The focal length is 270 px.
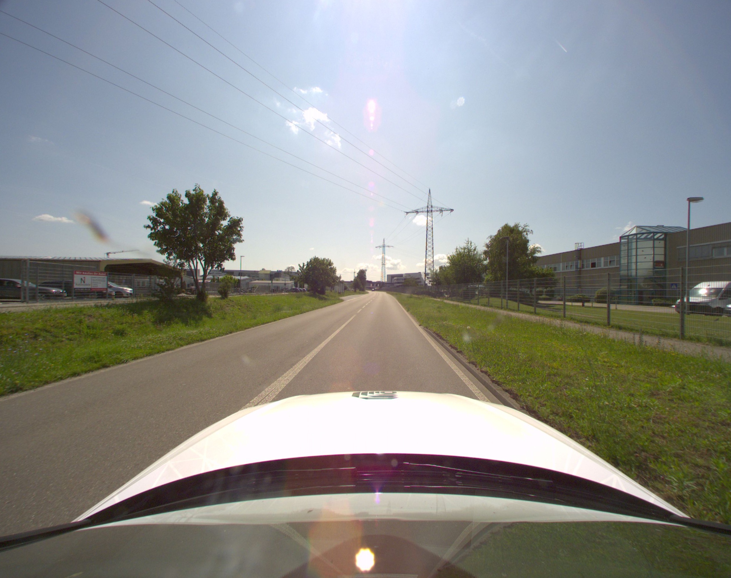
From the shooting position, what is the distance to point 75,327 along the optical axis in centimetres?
819

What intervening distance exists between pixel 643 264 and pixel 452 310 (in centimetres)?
4685

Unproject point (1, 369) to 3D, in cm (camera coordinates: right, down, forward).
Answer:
(-605, 133, 448)

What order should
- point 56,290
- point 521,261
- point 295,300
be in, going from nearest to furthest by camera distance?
point 56,290 < point 295,300 < point 521,261

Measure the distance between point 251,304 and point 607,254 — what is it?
58.6 m

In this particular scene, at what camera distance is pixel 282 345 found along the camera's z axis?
757 centimetres

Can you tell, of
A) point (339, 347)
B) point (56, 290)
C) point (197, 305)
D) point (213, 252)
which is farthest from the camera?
point (56, 290)

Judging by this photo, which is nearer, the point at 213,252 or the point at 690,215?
the point at 213,252

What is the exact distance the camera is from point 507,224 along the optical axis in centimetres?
3666

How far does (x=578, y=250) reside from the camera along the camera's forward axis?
5487cm

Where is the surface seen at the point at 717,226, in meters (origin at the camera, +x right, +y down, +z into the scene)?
(42.62, -7.36, 33.59)

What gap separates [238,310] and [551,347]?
16.2m

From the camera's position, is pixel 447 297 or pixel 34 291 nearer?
pixel 34 291

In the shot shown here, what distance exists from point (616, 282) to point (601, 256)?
2043 inches

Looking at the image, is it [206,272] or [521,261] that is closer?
[206,272]

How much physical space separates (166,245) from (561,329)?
1882 cm

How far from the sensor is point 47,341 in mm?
7160

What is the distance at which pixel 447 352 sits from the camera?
6.68 m

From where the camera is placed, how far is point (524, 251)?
28.8 m

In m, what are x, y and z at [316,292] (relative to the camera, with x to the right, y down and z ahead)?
(-8.18, 0.75, 40.93)

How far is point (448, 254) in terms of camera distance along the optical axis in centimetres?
3930

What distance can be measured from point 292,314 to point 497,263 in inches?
928

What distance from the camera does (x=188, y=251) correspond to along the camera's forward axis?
14933mm
